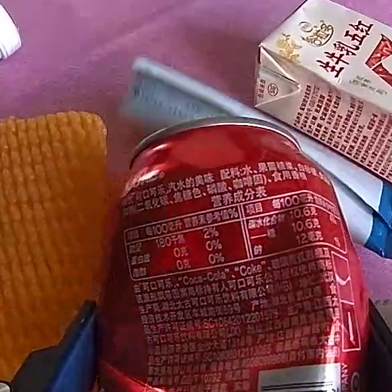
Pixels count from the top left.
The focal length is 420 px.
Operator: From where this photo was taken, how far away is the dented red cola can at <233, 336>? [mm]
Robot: 88 millimeters
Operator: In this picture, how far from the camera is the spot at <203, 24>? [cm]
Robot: 21.5 centimeters
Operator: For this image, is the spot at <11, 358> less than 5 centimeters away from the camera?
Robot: no
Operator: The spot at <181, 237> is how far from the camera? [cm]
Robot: 10.1 centimeters
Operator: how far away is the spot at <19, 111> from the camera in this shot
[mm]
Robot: 200 millimeters
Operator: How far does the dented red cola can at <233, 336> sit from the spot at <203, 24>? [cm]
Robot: 17.8 centimeters
